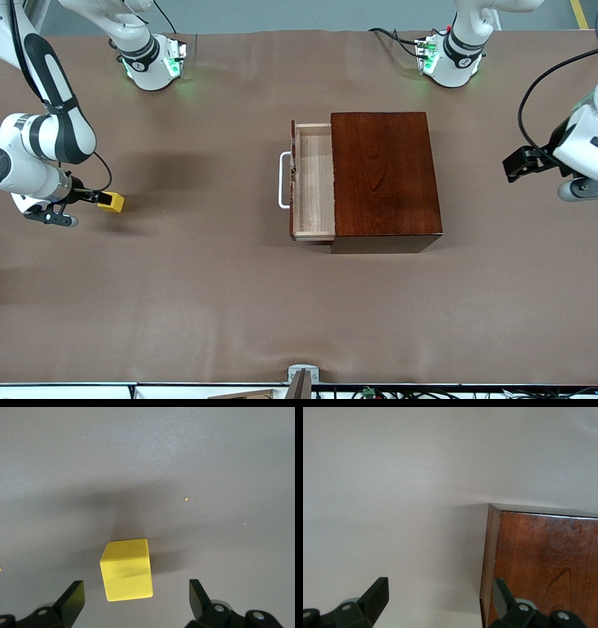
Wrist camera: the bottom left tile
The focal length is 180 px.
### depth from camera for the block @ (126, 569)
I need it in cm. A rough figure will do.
19

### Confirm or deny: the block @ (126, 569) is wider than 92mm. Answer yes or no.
no

